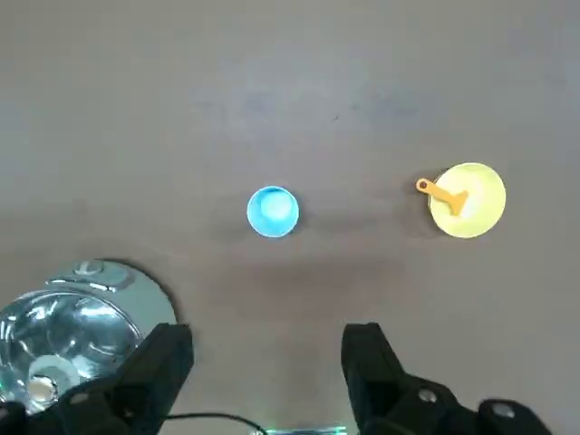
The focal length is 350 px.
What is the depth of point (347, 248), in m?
0.613
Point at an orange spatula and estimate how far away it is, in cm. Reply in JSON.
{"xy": [441, 193], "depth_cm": 55.6}
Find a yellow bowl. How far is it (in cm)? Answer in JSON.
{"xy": [477, 213], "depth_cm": 58.8}
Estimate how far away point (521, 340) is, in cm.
64.2
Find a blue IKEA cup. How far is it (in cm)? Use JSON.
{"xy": [271, 211], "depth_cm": 59.1}
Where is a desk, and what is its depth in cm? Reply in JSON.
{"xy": [290, 82], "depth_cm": 56.1}
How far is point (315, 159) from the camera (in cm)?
58.4
